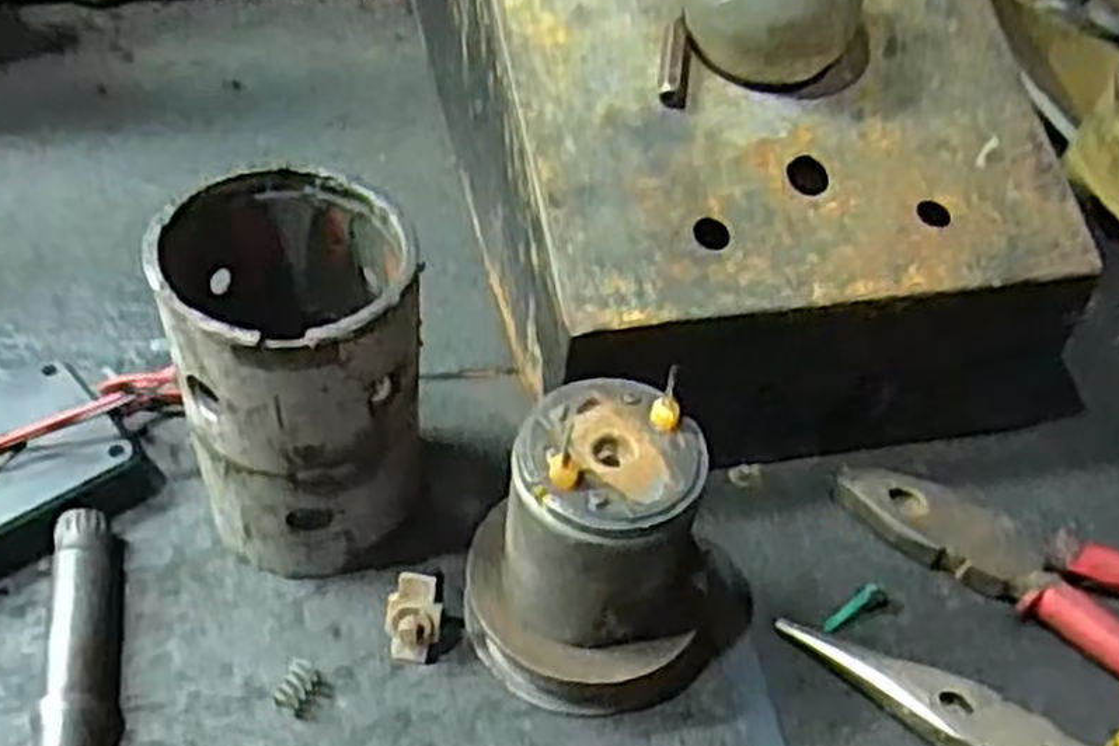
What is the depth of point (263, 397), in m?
0.289
